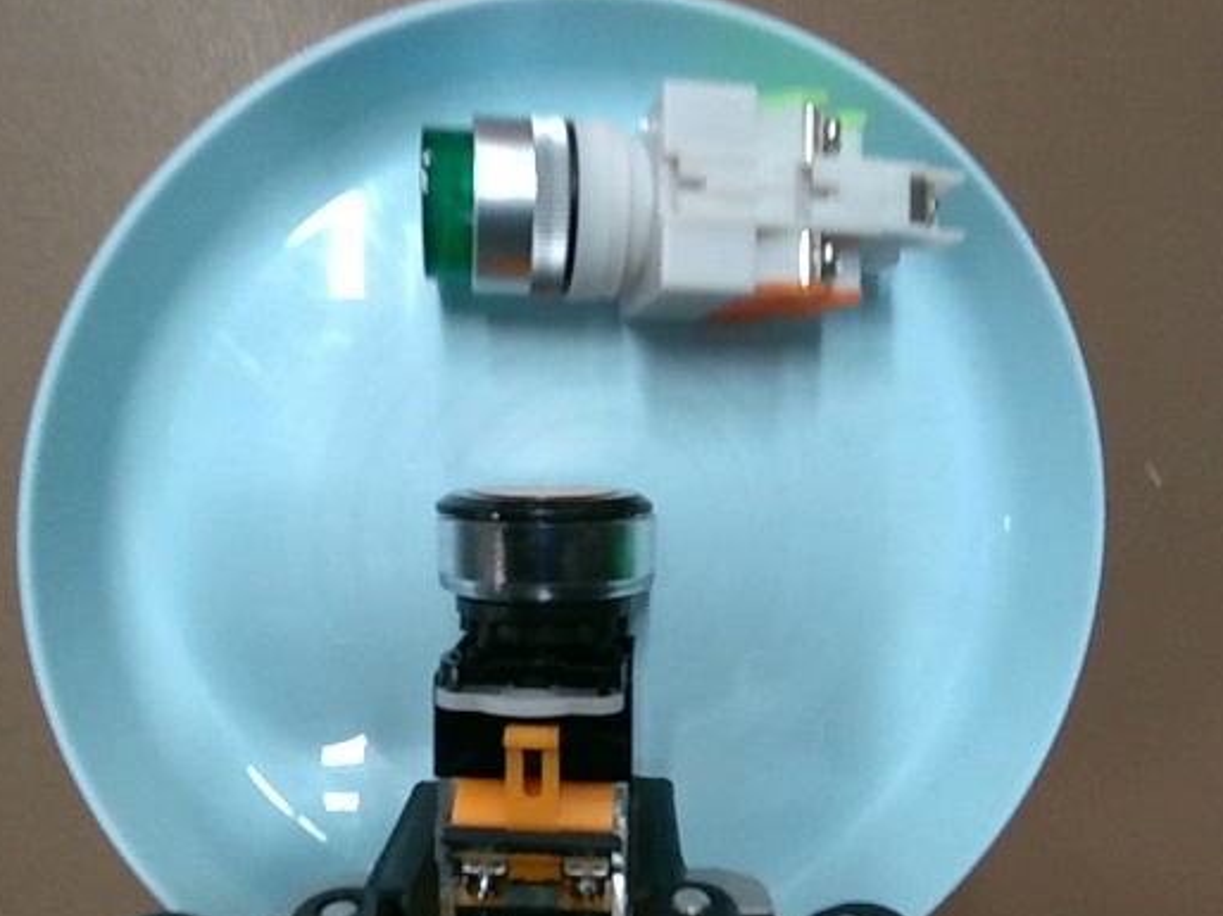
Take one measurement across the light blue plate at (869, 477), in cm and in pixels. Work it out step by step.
Physical size ≈ 18.1 cm
Opposite edges: (25, 470), (1097, 443)
Size in pixels = sqrt((1097 - 25)^2 + (470 - 443)^2) = 1072 px
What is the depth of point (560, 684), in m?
0.141
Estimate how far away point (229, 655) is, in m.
0.162
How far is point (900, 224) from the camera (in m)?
0.139
